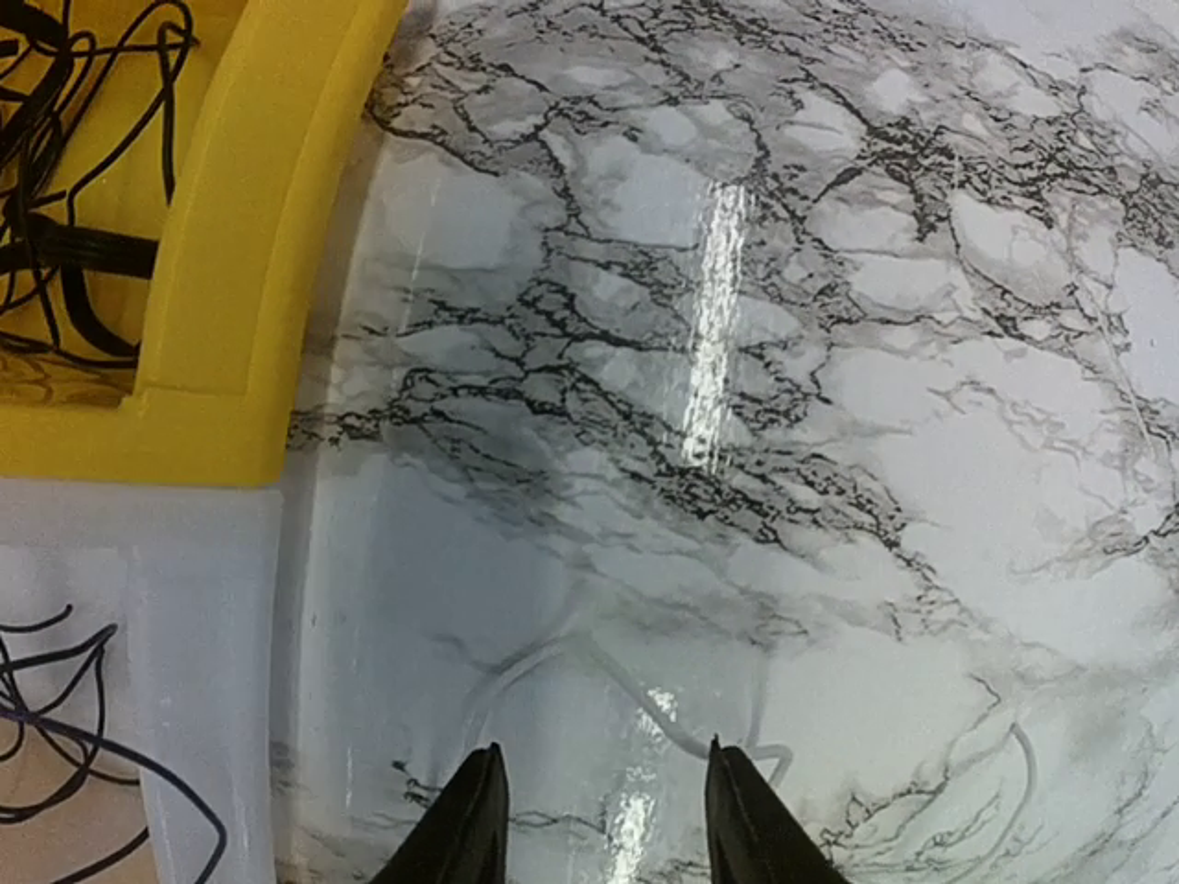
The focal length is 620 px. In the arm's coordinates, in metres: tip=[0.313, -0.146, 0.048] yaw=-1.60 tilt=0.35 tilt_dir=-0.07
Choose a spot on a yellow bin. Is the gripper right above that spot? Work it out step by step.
Yellow bin: at (280, 72)
Where the gripper would land: (604, 675)
Gap right in the image ≈ -0.052 m
Gap up in the image ≈ 0.119 m
Image right, in the arm's axes = (cos(yaw), sin(yaw)) = (cos(-1.60), sin(-1.60)) = (-0.029, -1.000)
Image up, in the arm's axes = (-sin(yaw), cos(yaw)) = (1.000, -0.029)
Move = gap right × image right + gap up × image up = -0.052 × (-0.029, -1.000) + 0.119 × (1.000, -0.029) = (0.121, 0.049) m
Target = tip + move = (0.313, -0.146) + (0.121, 0.049) = (0.434, -0.097) m
Length of the move = √(0.121² + 0.049²) = 0.131 m
Lined up (within 0.02 m)? 0.131 ≥ 0.02, so no
